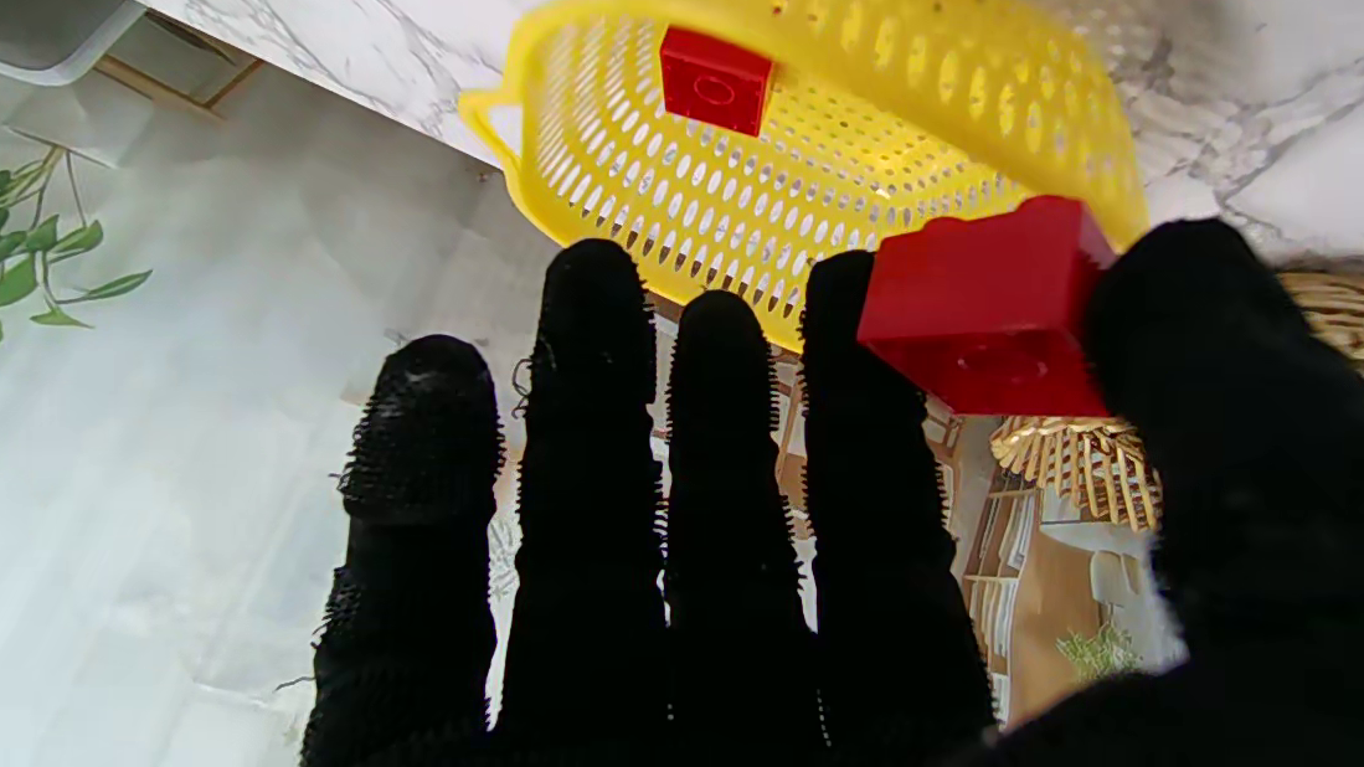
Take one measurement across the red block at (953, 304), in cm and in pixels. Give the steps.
True size ≈ 2.8 cm
Edge pixels: (866, 302), (1083, 307)
Size in pixels = sqrt((1083 - 866)^2 + (307 - 302)^2) = 217 px
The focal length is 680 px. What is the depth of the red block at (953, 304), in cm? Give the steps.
Depth = focal length * true size / size in pixels = 680 * 2.8 / 217 = 8.8 cm
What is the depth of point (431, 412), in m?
0.09
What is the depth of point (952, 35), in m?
0.13
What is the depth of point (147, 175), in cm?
51.4
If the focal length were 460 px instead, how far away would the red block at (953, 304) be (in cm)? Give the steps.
Depth = focal length * true size / size in pixels = 460 * 2.8 / 217 = 5.9 cm
